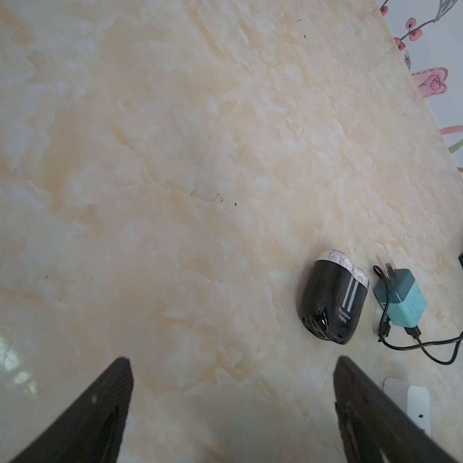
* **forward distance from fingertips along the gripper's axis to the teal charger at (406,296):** 14.7 cm
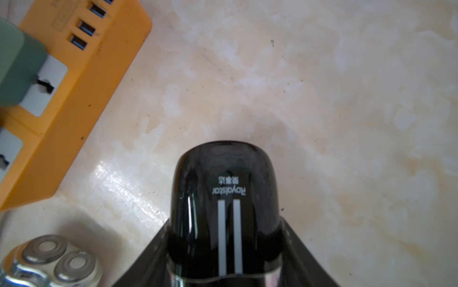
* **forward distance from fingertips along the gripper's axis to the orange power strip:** 5.1 cm
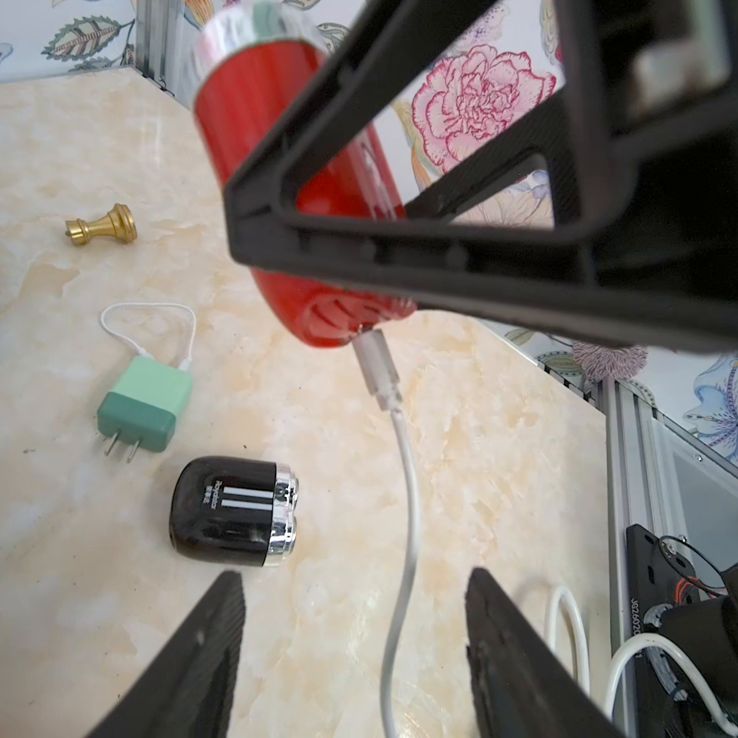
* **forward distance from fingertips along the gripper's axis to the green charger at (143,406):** 14.9 cm
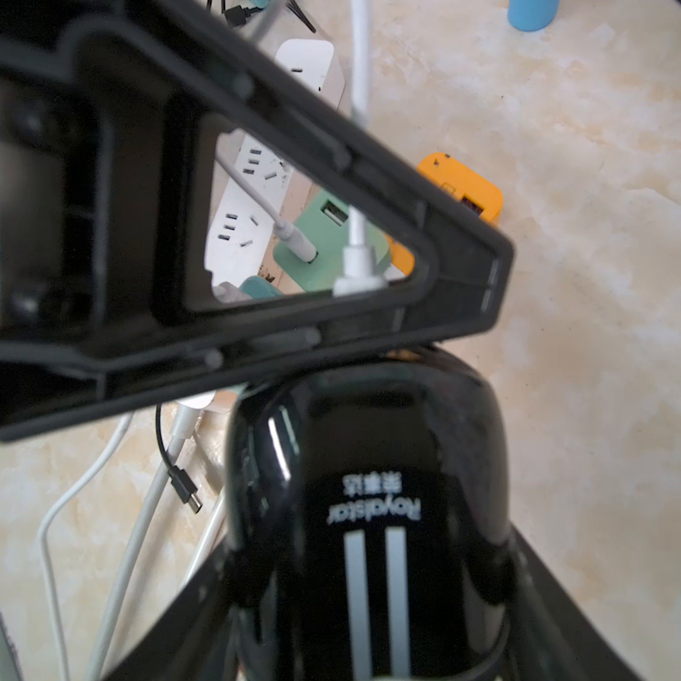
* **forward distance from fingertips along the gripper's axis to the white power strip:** 16.1 cm
